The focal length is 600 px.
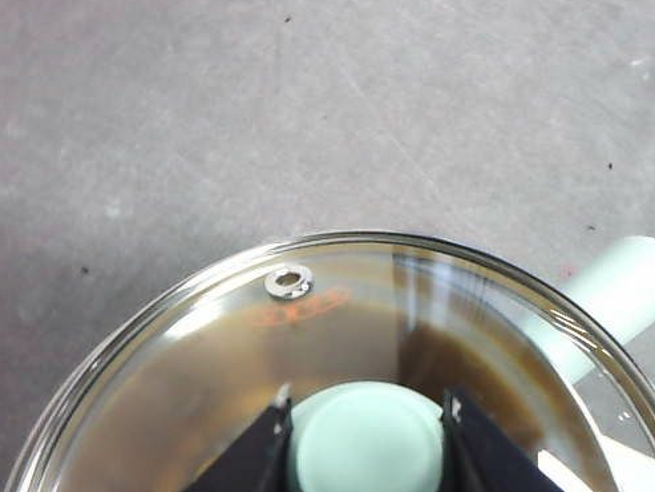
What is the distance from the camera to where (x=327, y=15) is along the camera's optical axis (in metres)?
0.443

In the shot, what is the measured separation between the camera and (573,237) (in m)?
0.361

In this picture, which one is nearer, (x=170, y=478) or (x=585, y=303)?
(x=170, y=478)

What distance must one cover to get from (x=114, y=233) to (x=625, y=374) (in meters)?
0.280

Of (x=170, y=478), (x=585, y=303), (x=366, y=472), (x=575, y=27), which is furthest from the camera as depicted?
(x=575, y=27)

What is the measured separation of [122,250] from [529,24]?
1.084 feet

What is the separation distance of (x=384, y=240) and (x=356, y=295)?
0.019 metres

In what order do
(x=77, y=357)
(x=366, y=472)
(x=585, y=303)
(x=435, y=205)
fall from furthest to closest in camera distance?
(x=435, y=205)
(x=77, y=357)
(x=585, y=303)
(x=366, y=472)

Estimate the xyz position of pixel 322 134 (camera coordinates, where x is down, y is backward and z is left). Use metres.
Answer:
(-0.071, -0.390, 0.003)

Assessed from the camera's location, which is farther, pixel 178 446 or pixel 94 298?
pixel 94 298

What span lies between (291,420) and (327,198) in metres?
0.264

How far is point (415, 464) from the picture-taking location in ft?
0.329

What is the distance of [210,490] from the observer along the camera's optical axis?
0.085 metres

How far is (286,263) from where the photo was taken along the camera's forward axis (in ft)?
0.563

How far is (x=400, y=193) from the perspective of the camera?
14.62 inches

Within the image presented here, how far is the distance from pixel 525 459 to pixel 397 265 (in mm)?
89

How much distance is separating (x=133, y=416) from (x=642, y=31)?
46.4 cm

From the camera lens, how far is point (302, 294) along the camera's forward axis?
6.61 inches

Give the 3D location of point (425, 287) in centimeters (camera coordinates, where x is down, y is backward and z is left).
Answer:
(1.2, -17.1, -2.8)

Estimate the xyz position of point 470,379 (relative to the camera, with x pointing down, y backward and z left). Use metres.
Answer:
(0.036, -0.161, -0.039)

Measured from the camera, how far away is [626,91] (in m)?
0.421

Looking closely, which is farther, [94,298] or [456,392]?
[94,298]

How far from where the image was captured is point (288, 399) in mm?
118
